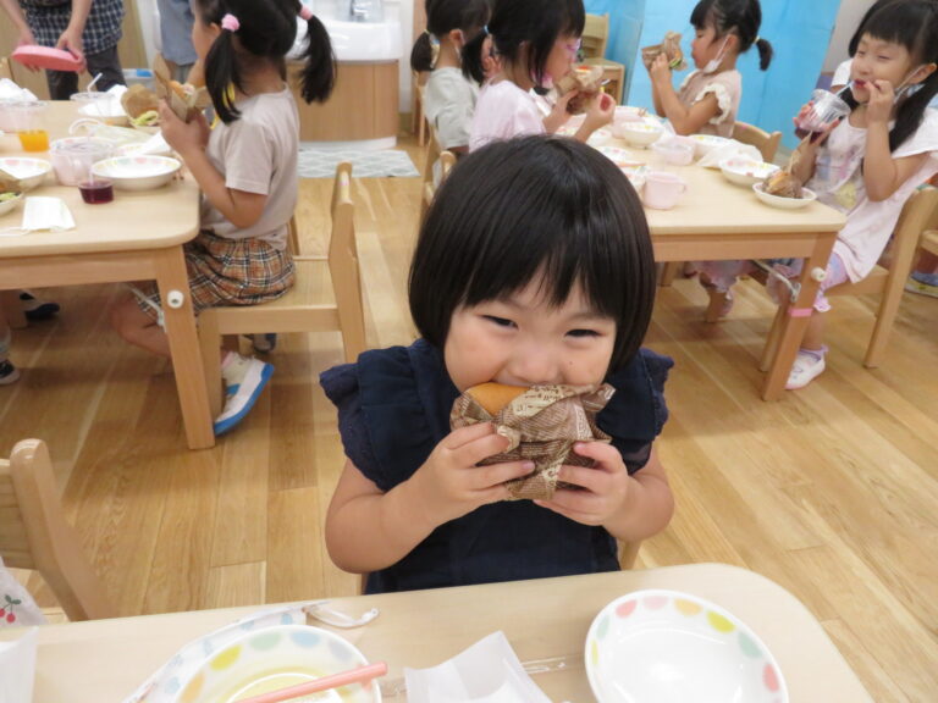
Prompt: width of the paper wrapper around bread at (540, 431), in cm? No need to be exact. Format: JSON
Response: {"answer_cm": 12}

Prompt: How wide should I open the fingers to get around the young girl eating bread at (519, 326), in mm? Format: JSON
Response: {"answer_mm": 296}

